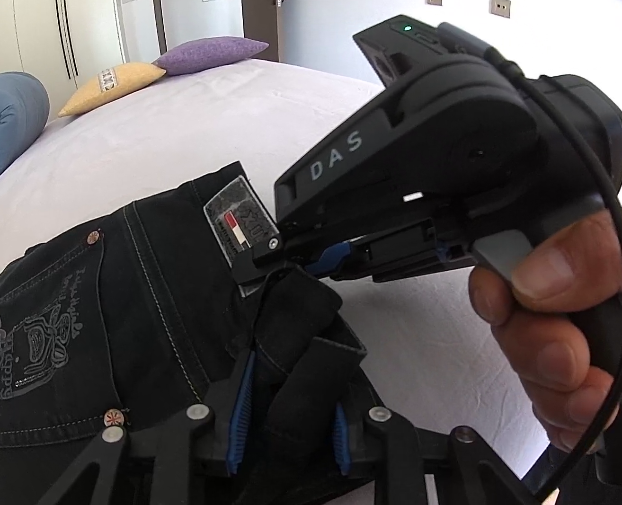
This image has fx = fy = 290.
Which has the larger depth value, pixel 111,160 or pixel 512,397?
Answer:
Pixel 111,160
Given pixel 452,373 and pixel 261,133, return the one farther from the camera.
Answer:
Pixel 261,133
Which object, pixel 364,77 or pixel 411,320, has more distance to the camera?
Answer:
Pixel 364,77
Give me the range from the camera to pixel 195,248. I need it in millimetres.
Answer:
Approx. 176 millimetres
How far are pixel 364,77 and pixel 261,133 from each other (millimetres)?
Answer:
Approx. 1654 millimetres
